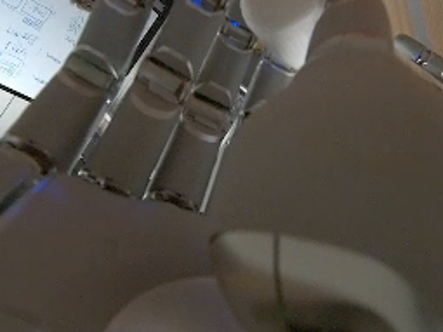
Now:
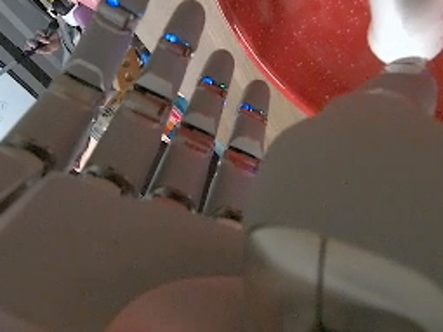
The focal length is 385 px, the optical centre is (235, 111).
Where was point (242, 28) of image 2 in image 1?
out of view
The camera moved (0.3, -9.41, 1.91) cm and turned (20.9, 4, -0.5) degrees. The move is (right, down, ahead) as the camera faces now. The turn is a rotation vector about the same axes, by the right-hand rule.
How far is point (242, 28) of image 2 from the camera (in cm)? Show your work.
In image 1: out of view, so can't triangulate
Estimated depth ≈ 20.0 cm
